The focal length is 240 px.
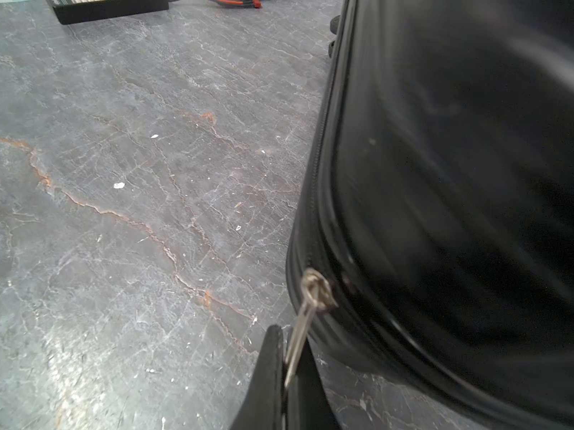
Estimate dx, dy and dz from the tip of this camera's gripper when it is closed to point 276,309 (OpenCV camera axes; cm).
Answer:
(-0.7, 1.5, 8.0)

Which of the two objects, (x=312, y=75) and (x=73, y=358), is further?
(x=312, y=75)

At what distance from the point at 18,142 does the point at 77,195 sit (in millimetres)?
81

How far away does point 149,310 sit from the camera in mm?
163

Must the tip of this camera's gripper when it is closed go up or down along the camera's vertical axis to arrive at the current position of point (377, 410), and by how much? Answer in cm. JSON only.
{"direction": "down", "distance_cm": 6.7}

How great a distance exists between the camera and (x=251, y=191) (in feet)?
0.731

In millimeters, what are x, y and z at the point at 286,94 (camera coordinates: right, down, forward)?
(-1, -144, 305)

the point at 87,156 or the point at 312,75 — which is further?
the point at 312,75

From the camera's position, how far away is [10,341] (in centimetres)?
14.2

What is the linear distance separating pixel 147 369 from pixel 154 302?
0.122 ft

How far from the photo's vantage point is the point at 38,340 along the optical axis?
145 millimetres

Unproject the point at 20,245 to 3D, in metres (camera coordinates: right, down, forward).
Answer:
(-0.188, 0.020, 0.168)

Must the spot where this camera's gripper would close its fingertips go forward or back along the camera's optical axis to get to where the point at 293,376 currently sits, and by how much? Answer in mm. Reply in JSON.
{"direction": "back", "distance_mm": 25}

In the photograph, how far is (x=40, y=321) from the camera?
0.490 feet

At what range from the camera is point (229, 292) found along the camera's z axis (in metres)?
0.177

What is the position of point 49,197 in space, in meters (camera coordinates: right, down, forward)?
(-0.189, -0.013, 0.188)

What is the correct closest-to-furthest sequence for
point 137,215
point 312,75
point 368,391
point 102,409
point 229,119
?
point 102,409
point 368,391
point 137,215
point 229,119
point 312,75

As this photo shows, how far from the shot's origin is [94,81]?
26.0cm

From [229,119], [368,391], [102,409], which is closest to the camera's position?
[102,409]

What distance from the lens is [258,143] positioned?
255 millimetres

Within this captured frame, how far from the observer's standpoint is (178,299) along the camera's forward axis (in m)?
0.169

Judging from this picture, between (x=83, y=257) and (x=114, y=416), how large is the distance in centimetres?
9.8

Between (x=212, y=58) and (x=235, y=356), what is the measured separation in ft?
1.078

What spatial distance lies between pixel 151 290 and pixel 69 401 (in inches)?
2.53

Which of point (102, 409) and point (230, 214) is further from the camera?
point (230, 214)

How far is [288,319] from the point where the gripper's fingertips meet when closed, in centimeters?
8.1

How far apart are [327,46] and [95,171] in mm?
367
